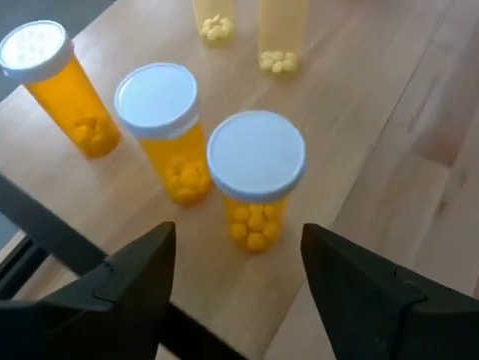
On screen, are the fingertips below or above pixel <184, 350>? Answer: Above.
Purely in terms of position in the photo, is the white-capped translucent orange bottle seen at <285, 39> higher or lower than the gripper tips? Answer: Higher.
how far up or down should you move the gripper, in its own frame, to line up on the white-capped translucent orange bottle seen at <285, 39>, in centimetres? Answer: 6.7 centimetres up.
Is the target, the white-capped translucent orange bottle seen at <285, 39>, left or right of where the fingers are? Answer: Right.
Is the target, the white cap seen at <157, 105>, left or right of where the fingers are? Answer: Left.
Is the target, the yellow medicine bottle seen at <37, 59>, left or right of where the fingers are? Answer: Left.
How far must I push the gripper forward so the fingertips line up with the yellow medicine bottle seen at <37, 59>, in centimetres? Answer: Roughly 2.6 centimetres.
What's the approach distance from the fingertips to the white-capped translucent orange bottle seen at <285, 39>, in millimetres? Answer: Roughly 75 millimetres.
